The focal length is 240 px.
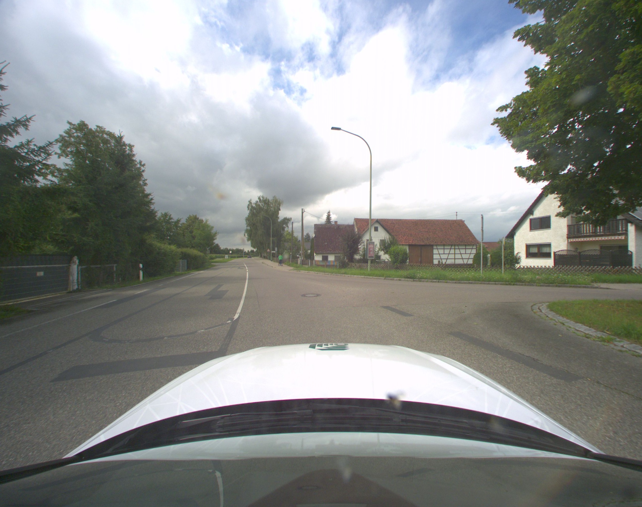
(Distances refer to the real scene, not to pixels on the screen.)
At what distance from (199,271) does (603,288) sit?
29.7 metres

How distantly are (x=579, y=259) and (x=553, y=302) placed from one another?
1899 centimetres

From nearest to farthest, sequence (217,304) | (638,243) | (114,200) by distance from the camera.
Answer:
1. (217,304)
2. (114,200)
3. (638,243)

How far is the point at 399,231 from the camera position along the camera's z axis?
42.0 metres

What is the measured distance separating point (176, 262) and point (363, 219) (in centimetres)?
3072

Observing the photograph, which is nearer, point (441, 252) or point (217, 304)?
point (217, 304)

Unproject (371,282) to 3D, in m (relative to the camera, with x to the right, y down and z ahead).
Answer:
(2.43, 1.61, 12.82)

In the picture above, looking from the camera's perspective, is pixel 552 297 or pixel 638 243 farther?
pixel 638 243

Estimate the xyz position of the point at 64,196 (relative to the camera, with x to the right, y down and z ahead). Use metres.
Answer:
(-10.44, -2.19, 9.62)

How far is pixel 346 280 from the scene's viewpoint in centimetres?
1384

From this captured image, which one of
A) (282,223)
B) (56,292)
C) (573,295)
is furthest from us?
(282,223)

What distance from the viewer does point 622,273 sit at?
14.4 metres

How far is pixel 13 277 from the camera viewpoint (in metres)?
9.16

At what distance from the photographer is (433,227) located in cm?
4306

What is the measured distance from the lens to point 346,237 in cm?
2510

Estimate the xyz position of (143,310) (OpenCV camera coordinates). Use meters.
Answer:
(-5.35, 1.69, 7.04)

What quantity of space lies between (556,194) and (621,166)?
1335 millimetres

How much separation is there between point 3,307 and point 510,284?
66.7ft

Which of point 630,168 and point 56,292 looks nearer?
point 630,168

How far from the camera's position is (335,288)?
10.5 metres

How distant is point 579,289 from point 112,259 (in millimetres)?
23868

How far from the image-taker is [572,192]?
5190 millimetres

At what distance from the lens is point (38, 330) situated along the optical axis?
534 cm
